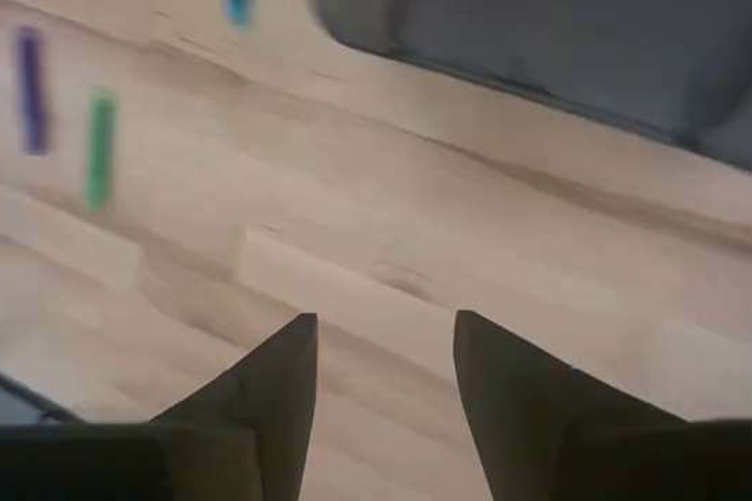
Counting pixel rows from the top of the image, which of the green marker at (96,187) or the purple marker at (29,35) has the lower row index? the purple marker
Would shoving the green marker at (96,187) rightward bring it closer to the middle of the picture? yes
